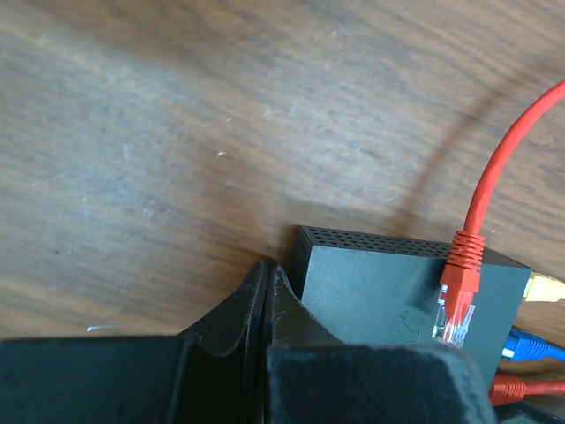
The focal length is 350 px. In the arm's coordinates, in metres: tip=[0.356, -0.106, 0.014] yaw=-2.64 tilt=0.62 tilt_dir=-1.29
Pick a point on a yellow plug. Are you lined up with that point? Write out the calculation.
Yellow plug: at (542, 287)
Where the gripper would land, going straight down: (268, 268)
Offset right in the picture ≈ 0.133 m
Offset up in the picture ≈ -0.015 m
Picture right, in the arm's axes = (cos(yaw), sin(yaw)) = (cos(-2.64), sin(-2.64)) = (-0.877, -0.481)
Picture up, in the arm's axes = (-sin(yaw), cos(yaw)) = (0.481, -0.877)
Move = offset right * picture right + offset up * picture up = 0.133 * (-0.877, -0.481) + (-0.015) * (0.481, -0.877) = (-0.124, -0.051) m
New position = tip + move = (0.356, -0.106) + (-0.124, -0.051) = (0.232, -0.157) m
Distance to move = sqrt((-0.124)^2 + (-0.051)^2) = 0.134 m
Lined up (within 0.02 m)? 0.134 >= 0.02, so no
